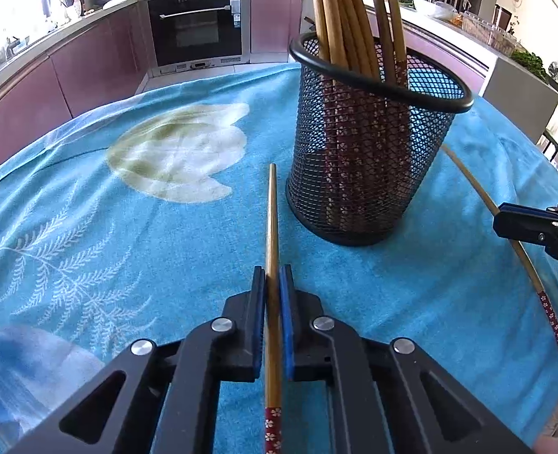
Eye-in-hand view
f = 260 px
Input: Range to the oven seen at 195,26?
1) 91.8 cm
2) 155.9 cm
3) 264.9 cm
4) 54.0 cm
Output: 2
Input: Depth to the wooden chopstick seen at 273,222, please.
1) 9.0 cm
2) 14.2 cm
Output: 2
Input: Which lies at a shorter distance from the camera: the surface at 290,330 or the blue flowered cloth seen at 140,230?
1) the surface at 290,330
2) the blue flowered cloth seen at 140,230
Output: 1
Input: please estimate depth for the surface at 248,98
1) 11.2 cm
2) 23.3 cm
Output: 2
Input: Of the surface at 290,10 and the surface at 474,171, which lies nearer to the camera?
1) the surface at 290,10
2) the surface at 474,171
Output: 2
